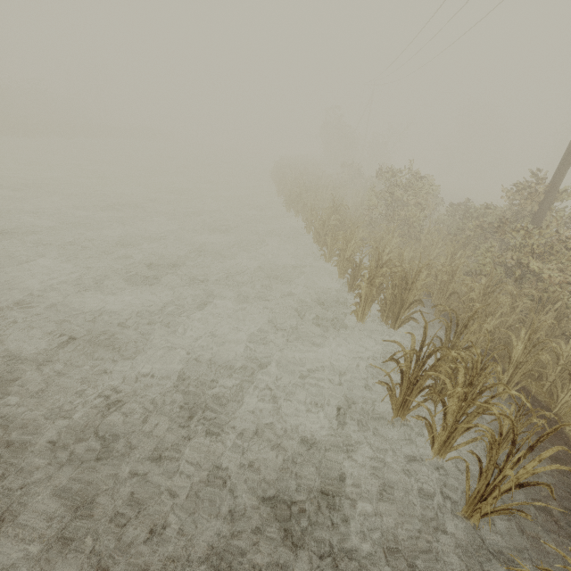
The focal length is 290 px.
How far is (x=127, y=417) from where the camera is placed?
4.17 meters

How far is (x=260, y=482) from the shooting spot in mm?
3670

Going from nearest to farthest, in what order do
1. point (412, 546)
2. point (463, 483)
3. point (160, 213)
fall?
point (412, 546) < point (463, 483) < point (160, 213)

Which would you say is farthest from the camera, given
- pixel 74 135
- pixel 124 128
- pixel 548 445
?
pixel 124 128

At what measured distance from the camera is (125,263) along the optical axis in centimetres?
841

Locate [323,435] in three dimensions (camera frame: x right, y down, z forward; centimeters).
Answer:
(58, 231, 439)

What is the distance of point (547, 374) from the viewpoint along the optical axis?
566 centimetres

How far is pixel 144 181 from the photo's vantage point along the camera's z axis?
64.3 feet

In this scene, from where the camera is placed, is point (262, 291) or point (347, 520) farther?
point (262, 291)

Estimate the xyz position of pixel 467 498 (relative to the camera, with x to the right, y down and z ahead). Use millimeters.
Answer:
(2220, 2601, 3490)

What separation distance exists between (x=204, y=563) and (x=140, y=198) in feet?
52.9

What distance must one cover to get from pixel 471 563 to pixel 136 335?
239 inches

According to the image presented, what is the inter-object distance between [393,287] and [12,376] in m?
7.49

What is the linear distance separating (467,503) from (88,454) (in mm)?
4785

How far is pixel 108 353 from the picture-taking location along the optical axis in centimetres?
521

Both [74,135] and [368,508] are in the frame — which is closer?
[368,508]

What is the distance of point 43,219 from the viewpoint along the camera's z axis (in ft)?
34.9

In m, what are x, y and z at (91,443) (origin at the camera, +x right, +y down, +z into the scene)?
(-2.57, 2.10, 3.78)

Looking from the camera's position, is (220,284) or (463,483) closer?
(463,483)

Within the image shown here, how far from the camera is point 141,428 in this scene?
13.3 ft

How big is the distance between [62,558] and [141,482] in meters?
0.85

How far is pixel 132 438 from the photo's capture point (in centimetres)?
392

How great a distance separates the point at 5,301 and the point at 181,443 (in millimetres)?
5346
